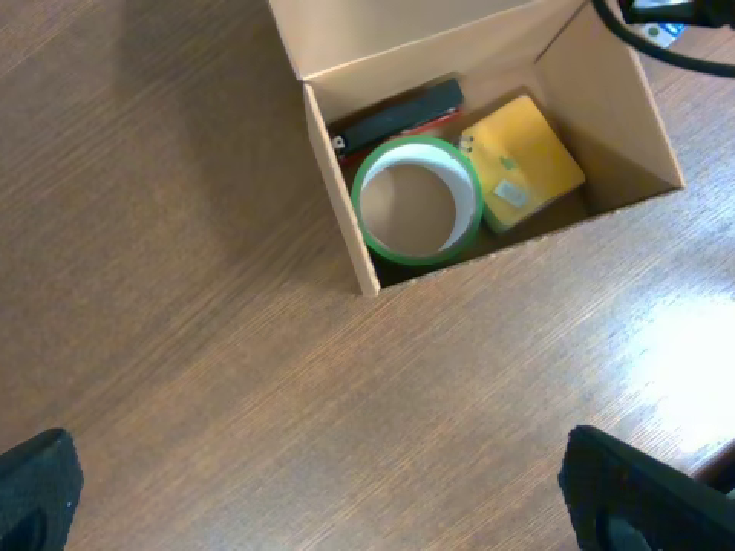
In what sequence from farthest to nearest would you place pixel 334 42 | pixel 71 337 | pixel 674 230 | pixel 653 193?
1. pixel 674 230
2. pixel 71 337
3. pixel 653 193
4. pixel 334 42

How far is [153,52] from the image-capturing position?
385 mm

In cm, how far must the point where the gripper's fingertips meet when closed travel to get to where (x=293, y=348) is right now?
29.1

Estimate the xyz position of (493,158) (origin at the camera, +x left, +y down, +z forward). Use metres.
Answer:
(-0.092, -0.086, 0.375)

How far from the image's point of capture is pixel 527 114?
38.3cm

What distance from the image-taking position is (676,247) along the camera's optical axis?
0.40 m

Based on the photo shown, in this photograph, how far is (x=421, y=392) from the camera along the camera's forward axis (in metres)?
0.39

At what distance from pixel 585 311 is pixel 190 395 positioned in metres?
0.31

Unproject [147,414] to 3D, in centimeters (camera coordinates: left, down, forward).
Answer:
(17.0, 10.7, 37.0)

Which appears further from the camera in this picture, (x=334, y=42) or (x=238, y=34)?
(x=238, y=34)

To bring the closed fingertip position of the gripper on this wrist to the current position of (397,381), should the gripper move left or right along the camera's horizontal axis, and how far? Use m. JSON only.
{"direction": "right", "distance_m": 0.031}

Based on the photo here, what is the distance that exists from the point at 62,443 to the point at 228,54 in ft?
1.22

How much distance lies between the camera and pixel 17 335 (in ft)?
1.20

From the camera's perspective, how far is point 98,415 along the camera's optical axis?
0.37m

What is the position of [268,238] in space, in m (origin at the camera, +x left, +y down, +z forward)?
(0.078, -0.029, 0.383)

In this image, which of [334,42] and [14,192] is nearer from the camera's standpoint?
[334,42]

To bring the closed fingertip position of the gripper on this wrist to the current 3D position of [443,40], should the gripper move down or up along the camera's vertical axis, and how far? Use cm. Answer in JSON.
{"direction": "up", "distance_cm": 17.8}

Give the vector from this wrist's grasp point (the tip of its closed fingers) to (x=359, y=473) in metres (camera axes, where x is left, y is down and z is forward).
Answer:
(-0.001, 0.118, 0.285)

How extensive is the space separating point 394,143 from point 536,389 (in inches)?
8.49

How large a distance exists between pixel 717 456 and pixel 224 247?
0.41m

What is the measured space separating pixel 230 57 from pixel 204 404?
0.902 feet

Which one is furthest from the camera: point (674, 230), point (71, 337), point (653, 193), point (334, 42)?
point (674, 230)

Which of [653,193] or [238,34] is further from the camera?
[238,34]

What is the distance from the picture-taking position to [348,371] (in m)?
0.38

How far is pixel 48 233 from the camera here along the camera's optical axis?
37.2 centimetres

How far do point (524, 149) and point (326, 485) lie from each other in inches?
11.55

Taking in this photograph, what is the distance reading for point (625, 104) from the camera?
32.5 cm
